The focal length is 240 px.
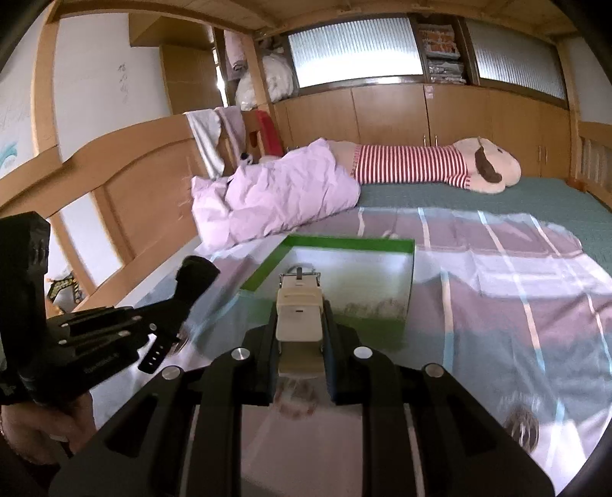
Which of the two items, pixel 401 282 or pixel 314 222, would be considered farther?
pixel 314 222

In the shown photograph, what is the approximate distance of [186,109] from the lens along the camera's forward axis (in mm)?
1820

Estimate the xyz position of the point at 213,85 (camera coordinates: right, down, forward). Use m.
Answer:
(-1.036, -1.895, 2.101)

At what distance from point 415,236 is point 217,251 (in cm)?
56.0

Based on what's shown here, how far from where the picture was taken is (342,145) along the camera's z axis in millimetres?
1009

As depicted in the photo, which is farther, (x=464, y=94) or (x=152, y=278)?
(x=464, y=94)

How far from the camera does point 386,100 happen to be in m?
0.961

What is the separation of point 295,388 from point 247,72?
1.478 meters

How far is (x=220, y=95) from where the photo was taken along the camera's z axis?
2.254 m

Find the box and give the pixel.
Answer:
(337, 317)

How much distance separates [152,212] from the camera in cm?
59.3

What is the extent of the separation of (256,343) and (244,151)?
39.83 inches

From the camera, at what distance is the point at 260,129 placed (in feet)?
3.601

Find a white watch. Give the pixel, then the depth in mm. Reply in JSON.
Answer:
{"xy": [298, 317], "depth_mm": 102}

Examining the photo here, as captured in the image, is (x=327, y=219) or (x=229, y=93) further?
(x=229, y=93)

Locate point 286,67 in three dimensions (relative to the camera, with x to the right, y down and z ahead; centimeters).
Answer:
(-8.9, -101.5, 103.2)

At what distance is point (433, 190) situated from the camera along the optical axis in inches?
31.73

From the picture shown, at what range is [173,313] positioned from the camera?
0.160 meters

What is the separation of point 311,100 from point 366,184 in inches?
22.51
